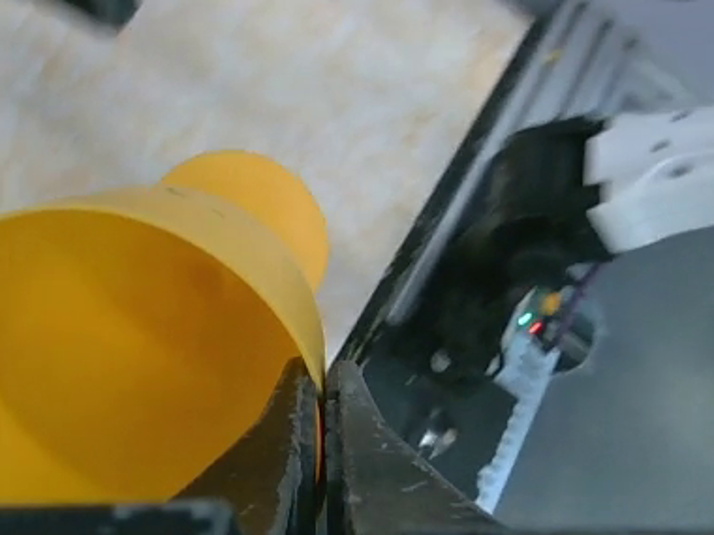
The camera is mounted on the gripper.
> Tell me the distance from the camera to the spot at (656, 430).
approx. 58 cm
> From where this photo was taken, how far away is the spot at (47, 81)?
approx. 49 cm
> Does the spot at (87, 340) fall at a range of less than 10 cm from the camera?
no
